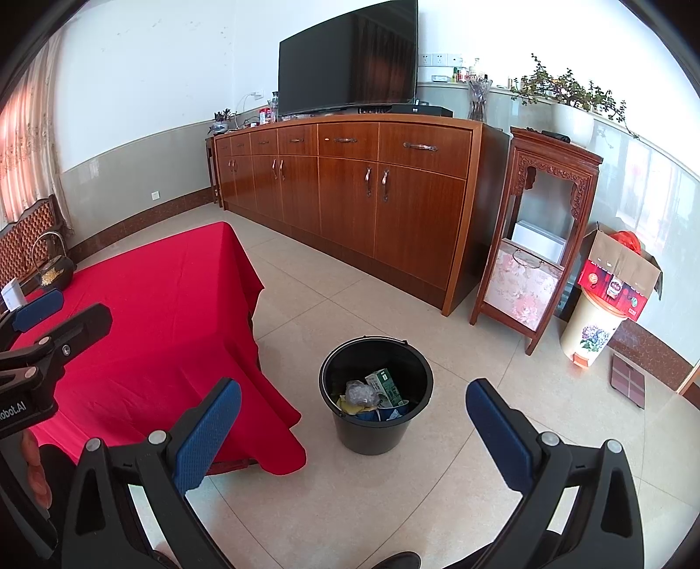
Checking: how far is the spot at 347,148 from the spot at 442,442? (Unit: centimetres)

117.2 centimetres.

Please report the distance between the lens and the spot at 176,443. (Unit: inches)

2.5 inches.

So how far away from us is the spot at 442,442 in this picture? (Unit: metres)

0.647 metres.

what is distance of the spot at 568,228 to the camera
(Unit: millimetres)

874 millimetres.

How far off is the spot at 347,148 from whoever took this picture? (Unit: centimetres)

104.5 centimetres.

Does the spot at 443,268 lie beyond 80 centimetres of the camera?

Yep.

